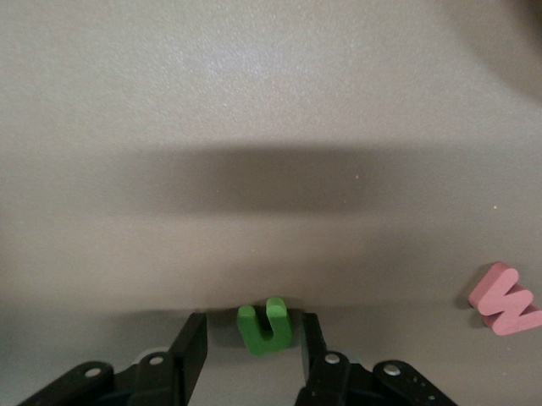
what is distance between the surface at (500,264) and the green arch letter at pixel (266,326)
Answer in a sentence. Between the surface at (500,264) and the green arch letter at pixel (266,326), the distance is 11.3 cm.
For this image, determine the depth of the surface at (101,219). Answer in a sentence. The camera sees the surface at (101,219) at a depth of 14.5 cm.
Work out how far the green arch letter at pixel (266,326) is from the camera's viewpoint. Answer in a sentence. The picture puts the green arch letter at pixel (266,326) at a depth of 15.8 cm.
